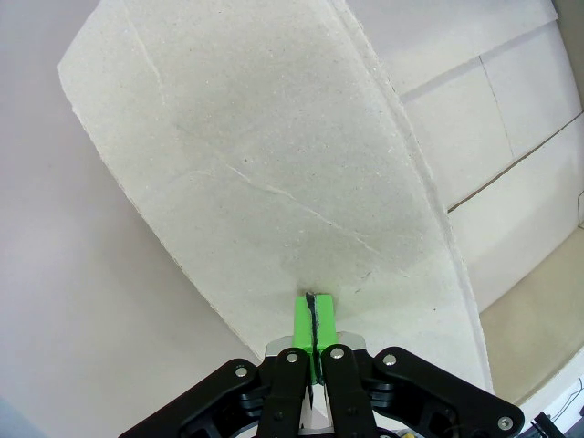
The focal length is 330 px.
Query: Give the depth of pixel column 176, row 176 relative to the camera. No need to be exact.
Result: 126 millimeters
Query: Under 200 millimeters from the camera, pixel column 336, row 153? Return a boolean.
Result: True
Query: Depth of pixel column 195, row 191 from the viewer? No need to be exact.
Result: 127 millimeters
